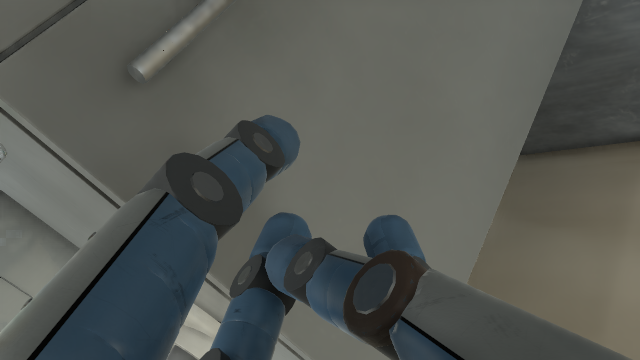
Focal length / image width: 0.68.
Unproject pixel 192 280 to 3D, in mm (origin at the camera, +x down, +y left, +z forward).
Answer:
(19, 24, 82)

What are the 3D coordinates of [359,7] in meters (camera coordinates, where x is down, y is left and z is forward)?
(-0.150, -0.034, 0.385)

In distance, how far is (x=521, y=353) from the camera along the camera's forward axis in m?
0.063

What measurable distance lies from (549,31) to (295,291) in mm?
637

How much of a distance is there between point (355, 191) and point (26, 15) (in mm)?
246

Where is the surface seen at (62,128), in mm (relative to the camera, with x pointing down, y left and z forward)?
(-27, 137, 236)

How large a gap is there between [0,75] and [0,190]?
1.397 ft

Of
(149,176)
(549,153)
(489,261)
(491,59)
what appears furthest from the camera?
(549,153)

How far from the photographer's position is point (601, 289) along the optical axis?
0.779 meters

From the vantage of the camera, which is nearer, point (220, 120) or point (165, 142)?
point (165, 142)

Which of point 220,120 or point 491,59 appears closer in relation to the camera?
point 220,120

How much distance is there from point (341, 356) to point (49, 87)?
269mm

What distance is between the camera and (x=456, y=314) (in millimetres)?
77

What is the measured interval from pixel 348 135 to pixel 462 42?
0.209 m

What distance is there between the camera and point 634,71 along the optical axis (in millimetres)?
849

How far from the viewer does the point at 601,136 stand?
0.992 meters

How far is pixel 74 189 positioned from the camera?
0.293 metres

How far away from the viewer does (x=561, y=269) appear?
854mm

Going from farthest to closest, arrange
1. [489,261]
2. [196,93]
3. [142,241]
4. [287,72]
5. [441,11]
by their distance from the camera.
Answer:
[489,261] → [441,11] → [287,72] → [196,93] → [142,241]

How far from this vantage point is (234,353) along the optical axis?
0.143 meters

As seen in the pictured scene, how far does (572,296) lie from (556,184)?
0.989 ft

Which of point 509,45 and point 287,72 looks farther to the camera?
point 509,45

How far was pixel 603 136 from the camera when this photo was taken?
990mm
